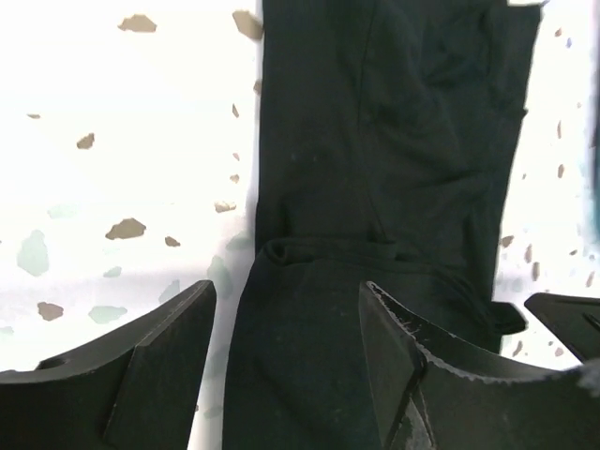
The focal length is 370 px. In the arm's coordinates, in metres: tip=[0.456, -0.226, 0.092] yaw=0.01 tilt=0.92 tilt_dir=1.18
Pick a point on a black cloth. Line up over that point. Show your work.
Black cloth: at (392, 102)
Going straight down, the gripper lands at: (229, 266)
Error right in the image ≈ 0.117 m
Error up in the image ≈ 0.113 m
Image right, in the arm's axes = (cos(yaw), sin(yaw)) = (cos(0.01), sin(0.01)) = (1.000, 0.010)
Image up, in the arm's axes = (-sin(yaw), cos(yaw)) = (-0.010, 1.000)
Move = error right * image right + error up * image up = 0.117 * (1.000, 0.010) + 0.113 * (-0.010, 1.000) = (0.116, 0.114) m
New position = tip + move = (0.456, -0.226) + (0.116, 0.114) = (0.572, -0.112) m
Distance to move = sqrt(0.116^2 + 0.114^2) = 0.163 m
Lined up before the move (within 0.02 m)? 0.163 >= 0.02, so no
